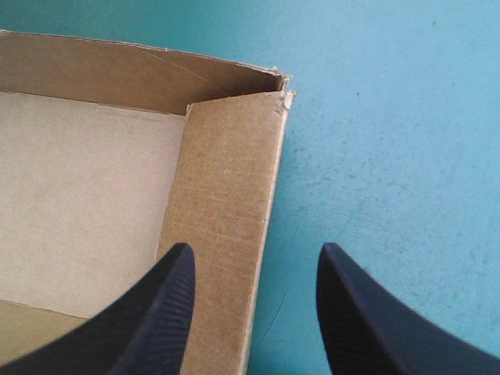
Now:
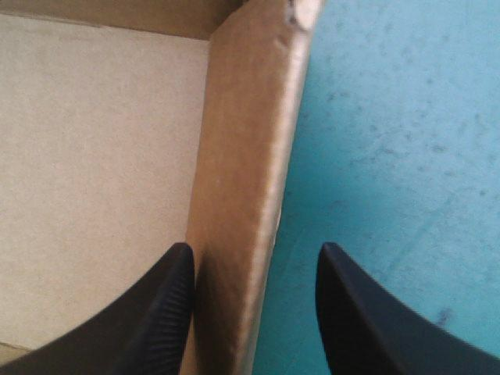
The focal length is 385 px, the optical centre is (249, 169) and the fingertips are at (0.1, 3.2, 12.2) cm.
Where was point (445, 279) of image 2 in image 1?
[363, 249]
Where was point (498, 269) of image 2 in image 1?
[390, 242]
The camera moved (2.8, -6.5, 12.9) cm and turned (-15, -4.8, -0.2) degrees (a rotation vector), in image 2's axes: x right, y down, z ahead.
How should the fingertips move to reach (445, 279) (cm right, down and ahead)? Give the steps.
Same point in image 1: (363, 249)
Lens distortion: small
With the camera's turn undone = (363, 249) rotated by (15, 4.8, 0.2) degrees = (396, 148)
Disparity in y = 148 − 279 = -131 px
Pixels from centre = 148 − 169 = -21 px
Depth = (focal length × move down − pixels from centre × move ahead) ÷ disparity = (385 × (-6.5) − (-21) × 12.9) ÷ (-131) = (-2502.5 − (-270.9)) ÷ (-131) = -2231.6 ÷ (-131) = 17.0 cm
Right of the camera = (x − centre x) × depth ÷ focal length = (445 − 249) × 17.0 ÷ 385 = 8.7 cm
Down from the camera = (y − centre y) × depth ÷ focal length = (279 − 169) × 17.0 ÷ 385 = 4.9 cm
From the fingertips = (right, down, depth) − fingertips = (8.7, 4.9, 17.0) − (0.1, 3.2, 12.2) = (8.6, 1.7, 4.8) cm
Between the fingers? no
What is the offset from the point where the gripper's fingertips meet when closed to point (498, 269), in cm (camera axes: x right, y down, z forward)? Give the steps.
Same point in image 1: (390, 242)
Lens distortion: small
With the camera's turn undone = (390, 242) rotated by (15, 4.8, 0.2) degrees = (425, 142)
Disparity in y = 142 − 269 = -127 px
Pixels from centre = 142 − 169 = -27 px
Depth = (focal length × move down − pixels from centre × move ahead) ÷ disparity = (385 × (-6.5) − (-27) × 12.9) ÷ (-127) = (-2502.5 − (-348.3)) ÷ (-127) = -2154.2 ÷ (-127) = 17.0 cm
Right of the camera = (x − centre x) × depth ÷ focal length = (498 − 249) × 17.0 ÷ 385 = 11.0 cm
Down from the camera = (y − centre y) × depth ÷ focal length = (269 − 169) × 17.0 ÷ 385 = 4.4 cm
From the fingertips = (right, down, depth) − fingertips = (11.0, 4.4, 17.0) − (0.1, 3.2, 12.2) = (10.9, 1.2, 4.8) cm
Between the fingers? no
